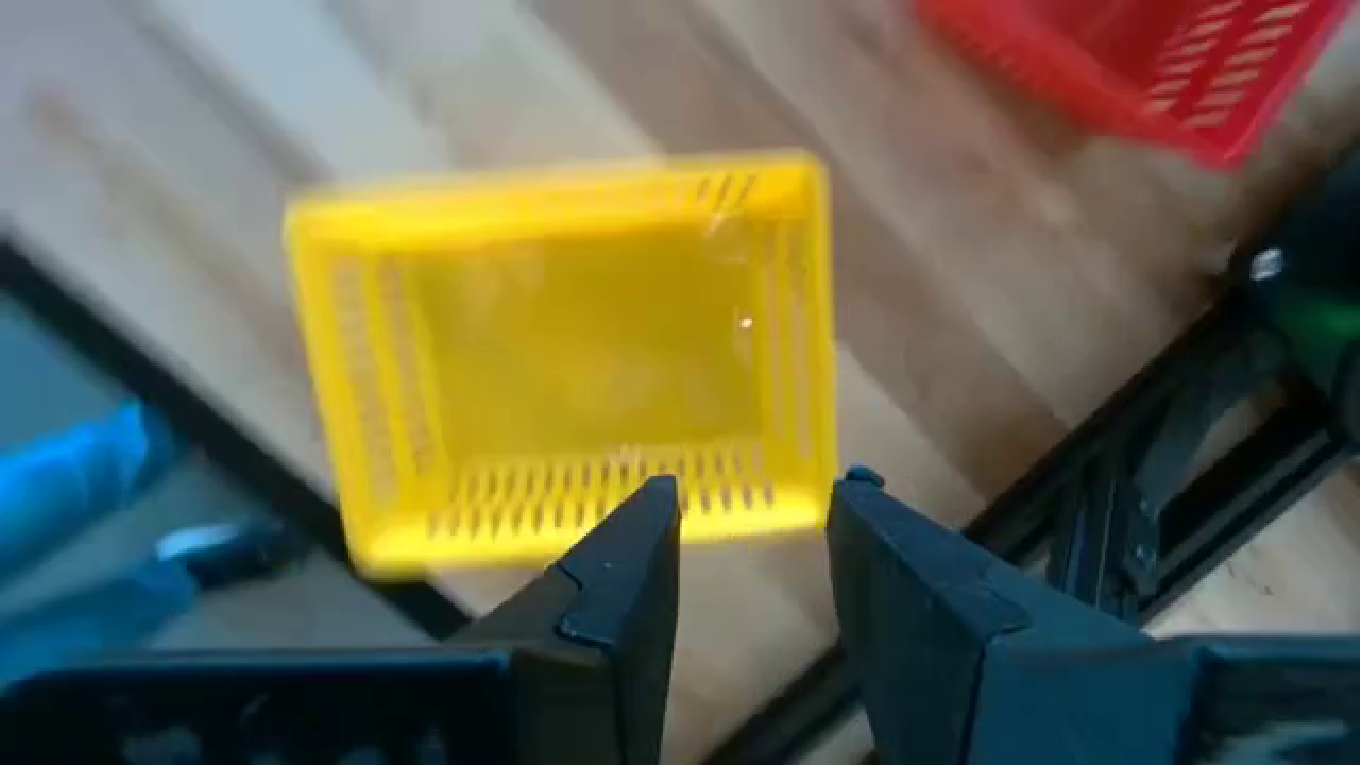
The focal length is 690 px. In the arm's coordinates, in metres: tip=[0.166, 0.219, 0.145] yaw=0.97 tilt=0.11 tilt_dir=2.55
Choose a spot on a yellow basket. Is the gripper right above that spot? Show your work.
Yellow basket: at (568, 319)
Going straight down, the gripper lands at: (719, 331)
Offset right in the picture ≈ -0.056 m
Offset up in the picture ≈ 0.004 m
Picture right, in the arm's axes = (cos(yaw), sin(yaw)) = (cos(0.97), sin(0.97)) = (0.565, 0.825)
Picture up, in the arm's axes = (-sin(yaw), cos(yaw)) = (-0.825, 0.565)
Move = offset right · picture right + offset up · picture up = -0.056 · (0.565, 0.825) + 0.004 · (-0.825, 0.565) = (-0.035, -0.044) m
Goal = tip + move = (0.166, 0.219) + (-0.035, -0.044) = (0.131, 0.175) m
Distance to move = √((-0.035)² + (-0.044)²) = 0.056 m
Lined up (within 0.02 m)? 0.056 ≥ 0.02, so no
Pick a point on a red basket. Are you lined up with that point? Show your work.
Red basket: at (1174, 71)
Going straight down, the gripper lands at: (719, 331)
Offset right in the picture ≈ 0.159 m
Offset up in the picture ≈ 0.093 m
Picture right, in the arm's axes = (cos(yaw), sin(yaw)) = (cos(0.97), sin(0.97)) = (0.565, 0.825)
Picture up, in the arm's axes = (-sin(yaw), cos(yaw)) = (-0.825, 0.565)
Move = offset right · picture right + offset up · picture up = 0.159 · (0.565, 0.825) + 0.093 · (-0.825, 0.565) = (0.013, 0.184) m
Goal = tip + move = (0.166, 0.219) + (0.013, 0.184) = (0.179, 0.403) m
Distance to move = √(0.013² + 0.184²) = 0.184 m
Lined up (within 0.02 m)? 0.184 ≥ 0.02, so no
